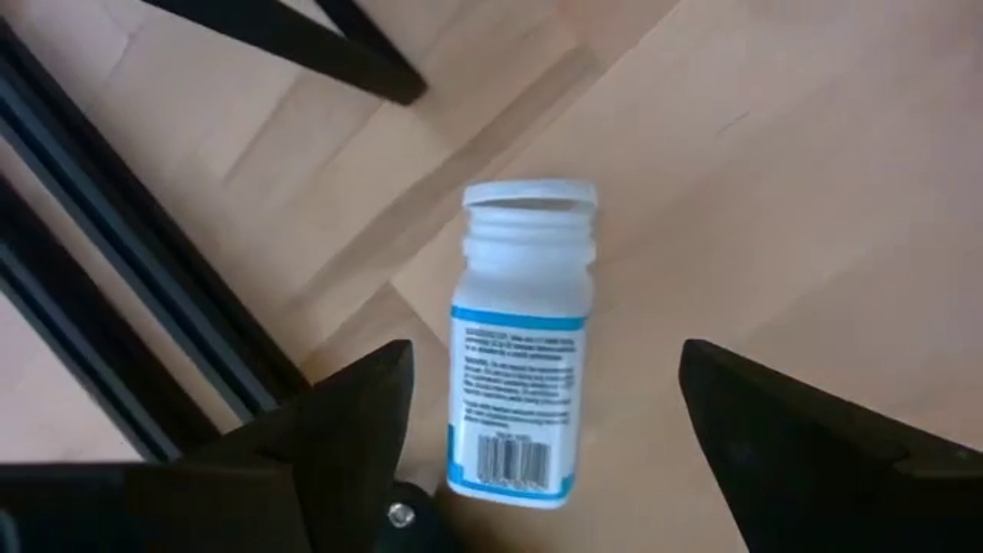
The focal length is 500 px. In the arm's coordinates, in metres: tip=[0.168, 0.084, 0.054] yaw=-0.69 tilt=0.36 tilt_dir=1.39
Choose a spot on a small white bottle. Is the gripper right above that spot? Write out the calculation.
Small white bottle: pixel (524, 294)
Going straight down, the gripper lands at: (543, 365)
Gap right in the image ≈ -0.005 m
Gap up in the image ≈ 0.017 m
Image right, in the arm's axes = (cos(yaw), sin(yaw)) = (cos(-0.69), sin(-0.69)) = (0.771, -0.637)
Image up, in the arm's axes = (-sin(yaw), cos(yaw)) = (0.637, 0.771)
Move = gap right × image right + gap up × image up = -0.005 × (0.771, -0.637) + 0.017 × (0.637, 0.771) = (0.007, 0.016) m
Target = tip + move = (0.168, 0.084) + (0.007, 0.016) = (0.175, 0.100) m
Length of the move = √(0.007² + 0.016²) = 0.017 m
Lined up (within 0.02 m)? 0.017 < 0.02, so yes
